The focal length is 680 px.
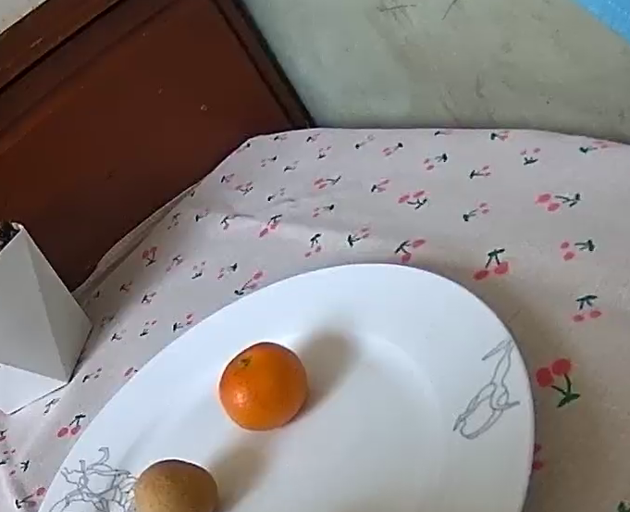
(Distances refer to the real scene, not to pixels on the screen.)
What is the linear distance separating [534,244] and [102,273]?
316 mm

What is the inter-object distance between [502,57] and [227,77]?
0.733 ft

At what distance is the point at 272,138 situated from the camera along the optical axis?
503 millimetres

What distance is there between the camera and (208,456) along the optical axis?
255mm

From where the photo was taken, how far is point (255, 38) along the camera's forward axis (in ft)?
1.71

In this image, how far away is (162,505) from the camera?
217 mm

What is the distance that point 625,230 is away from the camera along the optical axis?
24.1 cm

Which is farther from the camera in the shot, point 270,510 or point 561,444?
point 270,510

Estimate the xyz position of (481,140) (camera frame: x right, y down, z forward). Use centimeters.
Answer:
(8.4, -6.1, 34.2)

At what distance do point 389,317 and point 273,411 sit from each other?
56 mm

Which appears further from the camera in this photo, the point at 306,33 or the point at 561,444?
the point at 306,33

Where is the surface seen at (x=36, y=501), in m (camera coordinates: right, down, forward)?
(-0.133, 0.113, 0.295)

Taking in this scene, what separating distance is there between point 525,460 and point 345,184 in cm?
23.5

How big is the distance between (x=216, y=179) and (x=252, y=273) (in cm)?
14.9

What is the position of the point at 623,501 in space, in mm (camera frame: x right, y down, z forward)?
(85, 62, 165)

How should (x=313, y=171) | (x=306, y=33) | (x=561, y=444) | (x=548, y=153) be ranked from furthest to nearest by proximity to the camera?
(x=306, y=33) → (x=313, y=171) → (x=548, y=153) → (x=561, y=444)

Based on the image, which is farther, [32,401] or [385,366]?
[32,401]

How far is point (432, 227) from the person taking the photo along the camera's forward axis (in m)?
0.30

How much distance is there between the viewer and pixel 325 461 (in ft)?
0.73

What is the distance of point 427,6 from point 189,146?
0.21 meters

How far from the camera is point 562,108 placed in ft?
1.16

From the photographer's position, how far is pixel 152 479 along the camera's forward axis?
221 mm

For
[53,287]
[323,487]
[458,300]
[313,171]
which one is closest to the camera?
[323,487]
